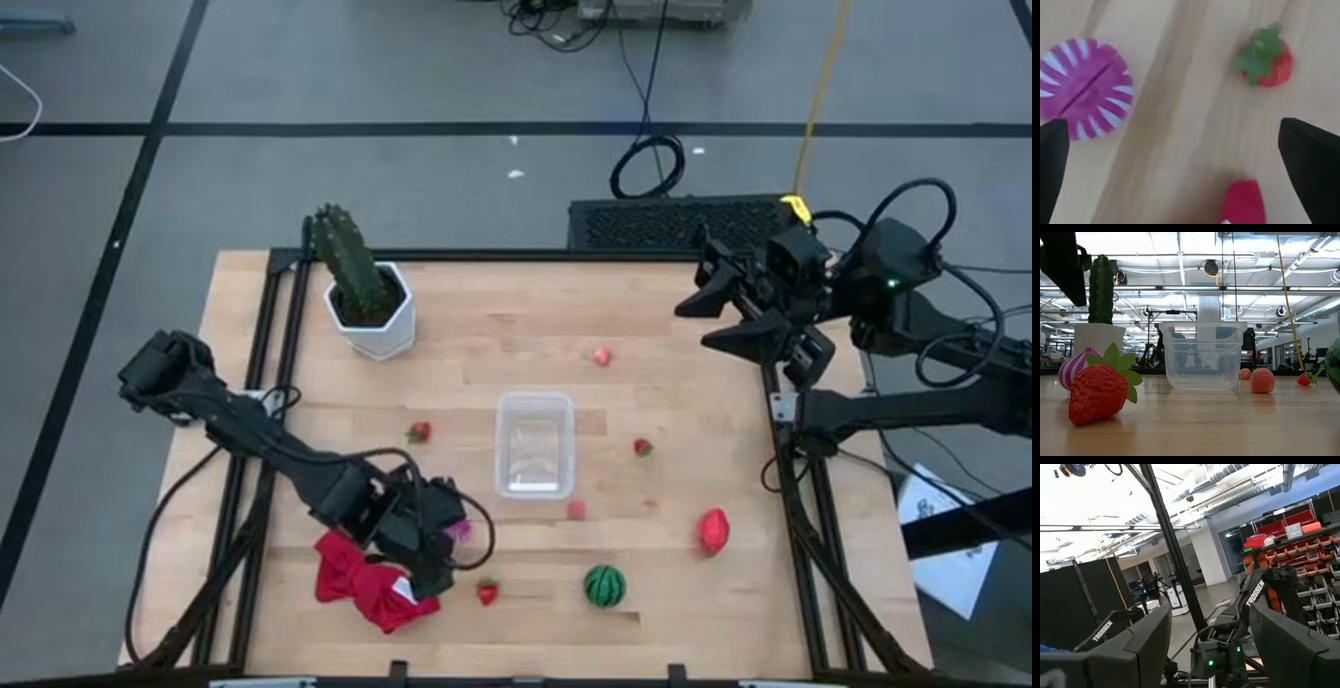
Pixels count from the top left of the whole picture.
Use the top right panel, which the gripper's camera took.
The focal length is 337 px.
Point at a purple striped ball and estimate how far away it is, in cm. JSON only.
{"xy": [1081, 88], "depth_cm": 17.4}
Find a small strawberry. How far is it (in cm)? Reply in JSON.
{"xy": [1266, 58], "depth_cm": 19.6}
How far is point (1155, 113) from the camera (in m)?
0.214
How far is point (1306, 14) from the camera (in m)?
0.232
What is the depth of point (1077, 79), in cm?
17.4
